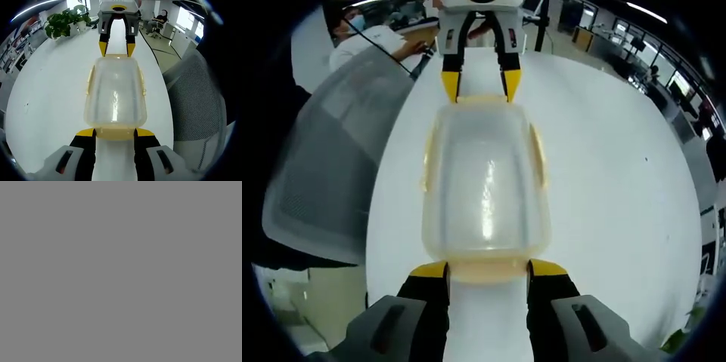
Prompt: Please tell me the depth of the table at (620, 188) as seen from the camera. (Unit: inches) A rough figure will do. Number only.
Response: 9

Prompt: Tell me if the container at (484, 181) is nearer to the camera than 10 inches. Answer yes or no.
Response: Yes

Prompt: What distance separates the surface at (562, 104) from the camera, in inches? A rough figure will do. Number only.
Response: 12

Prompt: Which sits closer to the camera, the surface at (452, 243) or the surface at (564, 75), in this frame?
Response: surface at (452, 243)

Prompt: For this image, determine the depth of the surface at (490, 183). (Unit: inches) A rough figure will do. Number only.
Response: 8

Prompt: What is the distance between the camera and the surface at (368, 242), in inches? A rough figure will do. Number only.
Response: 7

